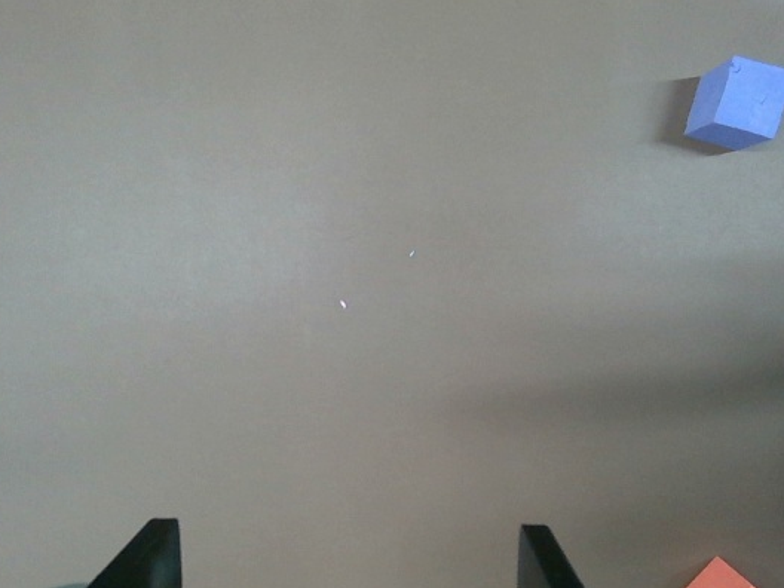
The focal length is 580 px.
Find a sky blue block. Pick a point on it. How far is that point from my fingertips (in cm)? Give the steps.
Where the fingertips would meet: at (350, 553), depth ≈ 16.4 cm
Sky blue block: at (740, 103), depth ≈ 52.5 cm
Ahead = object depth - fingertip depth = 52.5 - 16.4 = 36.1 cm
Right of the fingertips ≈ 33.6 cm
Down from the fingertips ≈ -27.7 cm
Total distance = √(ahead² + right² + down²) = √(36.1² + 33.6² + (-27.7)²) = 56.6 cm
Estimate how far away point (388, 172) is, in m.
0.595
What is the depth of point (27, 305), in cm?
61.3
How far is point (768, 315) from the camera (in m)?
0.610
